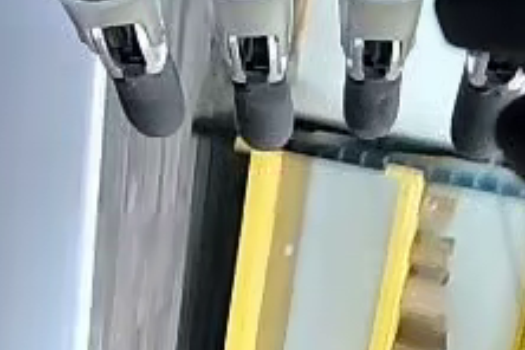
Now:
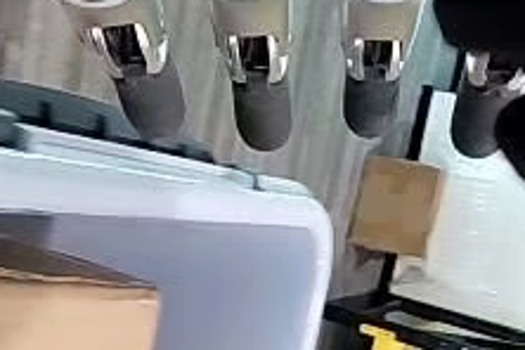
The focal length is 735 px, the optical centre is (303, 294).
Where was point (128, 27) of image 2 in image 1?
on the gripper
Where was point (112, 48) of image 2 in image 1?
on the gripper
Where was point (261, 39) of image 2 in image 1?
on the gripper
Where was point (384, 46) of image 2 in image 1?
on the gripper
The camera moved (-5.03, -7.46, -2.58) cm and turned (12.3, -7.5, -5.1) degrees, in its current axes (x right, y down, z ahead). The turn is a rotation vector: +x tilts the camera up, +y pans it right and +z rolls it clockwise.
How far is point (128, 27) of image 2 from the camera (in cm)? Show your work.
In image 1: it moves with the camera, so can't triangulate
Depth ≈ 14.6 cm
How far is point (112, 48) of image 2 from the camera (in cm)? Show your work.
In image 1: it moves with the camera, so can't triangulate
Depth ≈ 15.2 cm
